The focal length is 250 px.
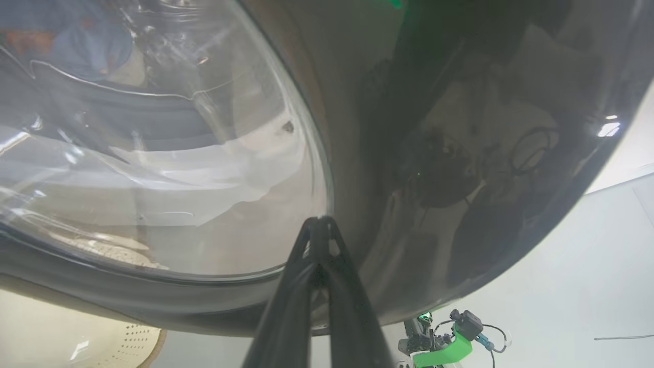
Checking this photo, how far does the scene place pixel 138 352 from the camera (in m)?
0.382
